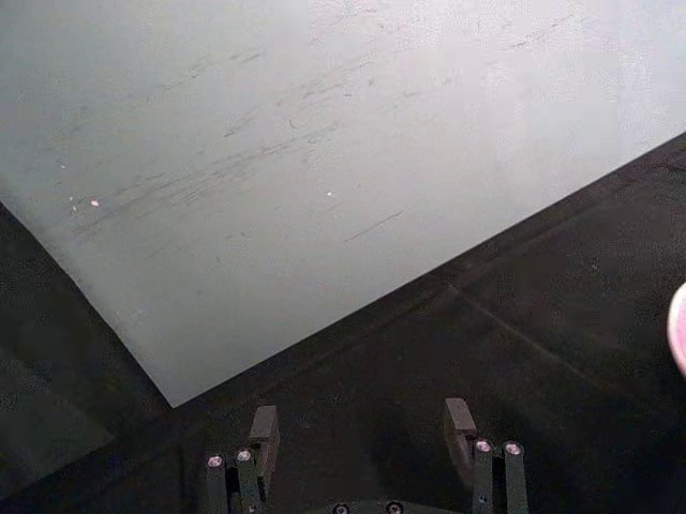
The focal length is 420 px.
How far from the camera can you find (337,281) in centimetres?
76.4

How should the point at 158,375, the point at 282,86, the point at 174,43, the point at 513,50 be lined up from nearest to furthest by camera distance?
1. the point at 174,43
2. the point at 282,86
3. the point at 158,375
4. the point at 513,50

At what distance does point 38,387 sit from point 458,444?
599 mm

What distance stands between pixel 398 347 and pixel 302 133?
41.9 cm

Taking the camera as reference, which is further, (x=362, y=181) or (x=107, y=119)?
(x=362, y=181)

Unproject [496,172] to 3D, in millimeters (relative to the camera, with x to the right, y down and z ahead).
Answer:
(294, -150, 814)

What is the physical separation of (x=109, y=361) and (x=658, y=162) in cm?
76.2

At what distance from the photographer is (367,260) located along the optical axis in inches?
30.46

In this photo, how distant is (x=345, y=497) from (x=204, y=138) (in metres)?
0.523

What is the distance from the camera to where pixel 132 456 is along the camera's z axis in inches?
14.72

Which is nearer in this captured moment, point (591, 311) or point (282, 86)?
point (591, 311)

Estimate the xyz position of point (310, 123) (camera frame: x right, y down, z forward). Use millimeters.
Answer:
(-54, -201, 668)

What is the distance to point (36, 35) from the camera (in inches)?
20.66

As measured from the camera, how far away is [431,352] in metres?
0.352

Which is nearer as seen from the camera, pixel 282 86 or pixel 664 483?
pixel 664 483

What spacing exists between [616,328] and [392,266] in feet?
1.628

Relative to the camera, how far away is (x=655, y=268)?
0.348 m

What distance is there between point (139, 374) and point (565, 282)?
0.612 meters

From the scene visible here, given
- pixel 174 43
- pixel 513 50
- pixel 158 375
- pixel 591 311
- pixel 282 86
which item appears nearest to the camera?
pixel 591 311

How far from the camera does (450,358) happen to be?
34.0 centimetres

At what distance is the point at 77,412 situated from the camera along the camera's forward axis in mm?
583

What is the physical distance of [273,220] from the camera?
0.693 m

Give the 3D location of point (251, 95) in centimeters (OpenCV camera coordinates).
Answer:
(-13.9, -23.1, 62.7)
